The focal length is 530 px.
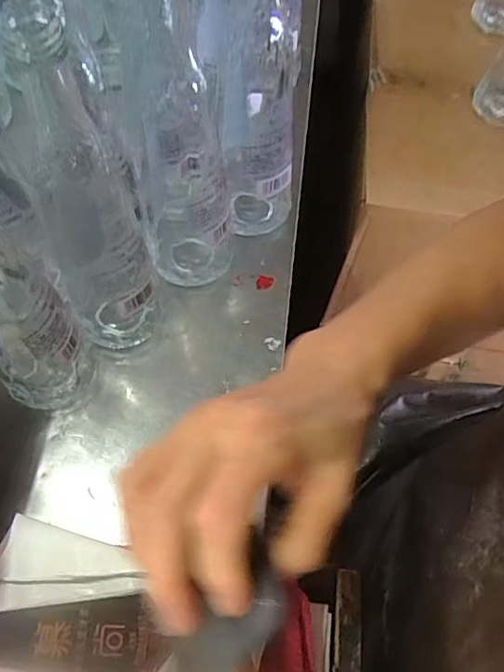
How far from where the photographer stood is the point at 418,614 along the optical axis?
262 mm

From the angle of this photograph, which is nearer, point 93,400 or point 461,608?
point 461,608

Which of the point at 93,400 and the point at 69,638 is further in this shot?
the point at 93,400

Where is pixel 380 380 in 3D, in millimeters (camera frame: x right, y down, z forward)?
(60, 25, 257)

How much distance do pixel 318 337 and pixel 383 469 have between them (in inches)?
8.19

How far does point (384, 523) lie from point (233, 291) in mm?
212

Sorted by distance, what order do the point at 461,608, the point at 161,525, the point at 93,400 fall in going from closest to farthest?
1. the point at 161,525
2. the point at 461,608
3. the point at 93,400

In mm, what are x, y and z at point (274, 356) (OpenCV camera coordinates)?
(16, 21, 411)

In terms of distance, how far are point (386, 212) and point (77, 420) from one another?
396mm

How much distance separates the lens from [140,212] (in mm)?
411

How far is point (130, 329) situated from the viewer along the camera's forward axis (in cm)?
40.3

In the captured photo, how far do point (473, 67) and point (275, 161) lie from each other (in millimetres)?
488

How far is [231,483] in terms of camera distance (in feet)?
0.611

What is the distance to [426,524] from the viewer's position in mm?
298

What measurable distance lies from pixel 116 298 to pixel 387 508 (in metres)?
0.243

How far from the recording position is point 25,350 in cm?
31.1

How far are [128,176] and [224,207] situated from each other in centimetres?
7.0

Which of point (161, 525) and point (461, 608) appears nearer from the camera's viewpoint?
point (161, 525)

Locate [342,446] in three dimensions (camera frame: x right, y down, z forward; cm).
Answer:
(3.7, 4.9, 22.0)

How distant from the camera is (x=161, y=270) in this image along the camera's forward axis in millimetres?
430

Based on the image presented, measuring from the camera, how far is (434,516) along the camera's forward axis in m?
0.293

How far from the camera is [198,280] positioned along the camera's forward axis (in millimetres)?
435

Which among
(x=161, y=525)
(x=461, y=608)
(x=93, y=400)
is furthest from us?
(x=93, y=400)
